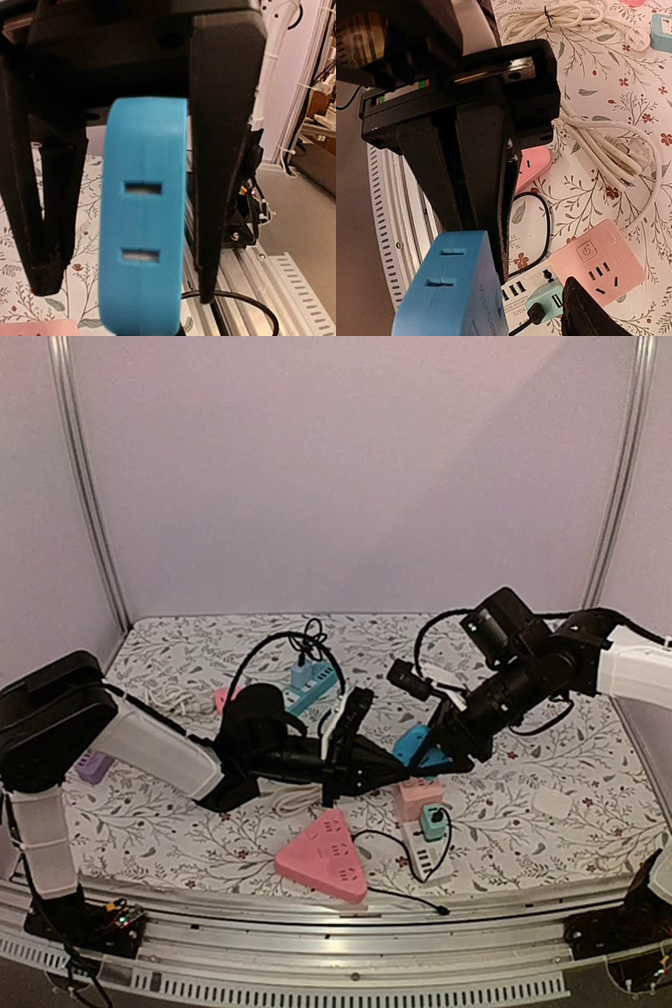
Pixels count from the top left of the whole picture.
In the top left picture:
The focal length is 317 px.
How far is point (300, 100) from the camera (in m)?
0.654
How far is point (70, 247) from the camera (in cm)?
11.7
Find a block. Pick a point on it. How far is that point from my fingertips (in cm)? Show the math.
Where the fingertips would meet: at (150, 324), depth ~ 9.3 cm
Block: at (144, 221), depth ~ 5.9 cm
Ahead = object depth - fingertip depth = 5.9 - 9.3 = -3.4 cm
Right of the fingertips ~ -0.1 cm
Down from the fingertips ~ -4.1 cm
Total distance = sqrt(ahead**2 + right**2 + down**2) = sqrt((-3.4)**2 + (-0.1)**2 + (-4.1)**2) = 5.3 cm
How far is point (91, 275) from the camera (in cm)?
32.4
